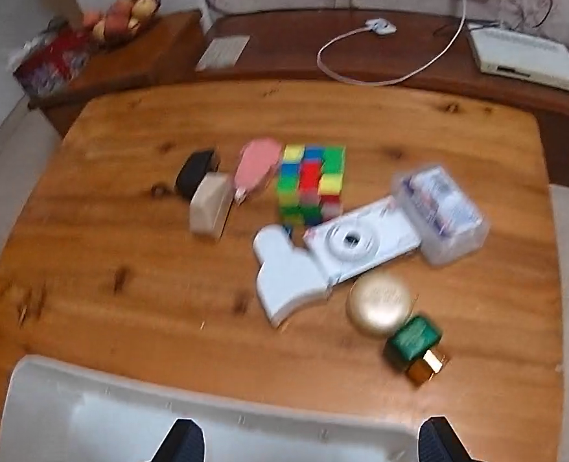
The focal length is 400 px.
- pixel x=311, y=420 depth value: 20.2 cm.
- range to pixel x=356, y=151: 41.0 cm.
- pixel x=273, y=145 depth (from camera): 41.1 cm.
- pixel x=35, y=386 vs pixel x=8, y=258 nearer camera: Pixel x=35, y=386.
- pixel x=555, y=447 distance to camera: 22.3 cm.
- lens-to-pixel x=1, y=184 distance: 162.5 cm.
